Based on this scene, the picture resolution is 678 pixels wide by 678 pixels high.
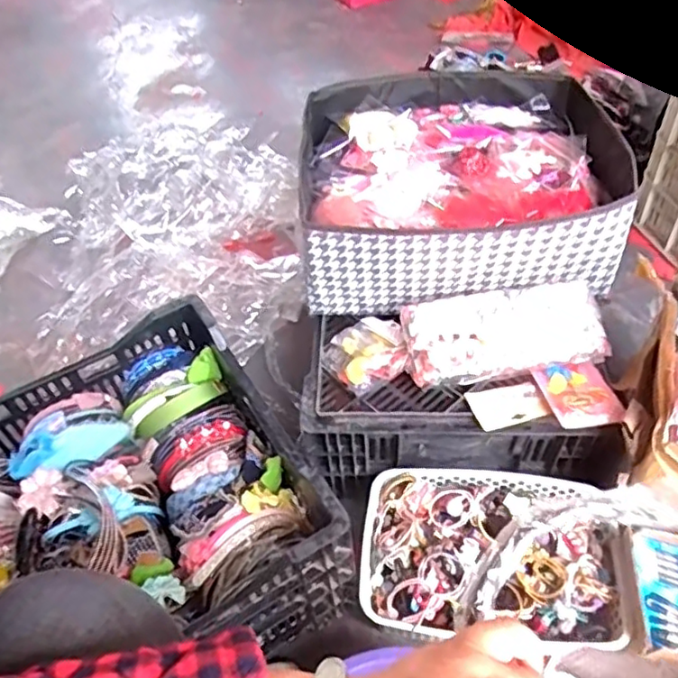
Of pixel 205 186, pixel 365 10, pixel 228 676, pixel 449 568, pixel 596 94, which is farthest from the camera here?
pixel 365 10

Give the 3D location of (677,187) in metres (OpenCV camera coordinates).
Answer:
(0.610, -0.274, 1.106)

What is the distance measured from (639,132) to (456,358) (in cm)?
103.6

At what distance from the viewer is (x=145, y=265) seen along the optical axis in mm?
1082

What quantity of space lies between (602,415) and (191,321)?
0.54m

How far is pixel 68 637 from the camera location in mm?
322

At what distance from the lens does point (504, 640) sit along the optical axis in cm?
28.3

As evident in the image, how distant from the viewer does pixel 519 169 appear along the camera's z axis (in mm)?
776

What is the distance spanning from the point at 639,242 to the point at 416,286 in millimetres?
667

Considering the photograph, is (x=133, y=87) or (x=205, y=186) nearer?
(x=205, y=186)

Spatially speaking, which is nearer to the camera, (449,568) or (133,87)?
(449,568)

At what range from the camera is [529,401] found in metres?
0.75

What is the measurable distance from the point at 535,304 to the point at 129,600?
1.831ft

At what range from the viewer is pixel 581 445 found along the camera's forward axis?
29.89 inches

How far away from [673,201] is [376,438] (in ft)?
2.50

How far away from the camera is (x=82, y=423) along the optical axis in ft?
2.54

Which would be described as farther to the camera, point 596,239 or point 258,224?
point 258,224

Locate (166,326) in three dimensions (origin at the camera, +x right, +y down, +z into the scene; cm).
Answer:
(-23.7, -1.7, 84.2)

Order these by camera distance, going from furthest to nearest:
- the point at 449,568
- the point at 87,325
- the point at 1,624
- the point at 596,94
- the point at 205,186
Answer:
the point at 596,94 > the point at 205,186 > the point at 87,325 > the point at 449,568 > the point at 1,624

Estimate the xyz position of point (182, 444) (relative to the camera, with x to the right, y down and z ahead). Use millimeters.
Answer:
(-194, 131, 760)

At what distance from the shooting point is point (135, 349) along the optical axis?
32.58 inches

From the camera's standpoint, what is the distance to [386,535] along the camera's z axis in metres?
0.74

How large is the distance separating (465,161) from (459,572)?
19.77 inches
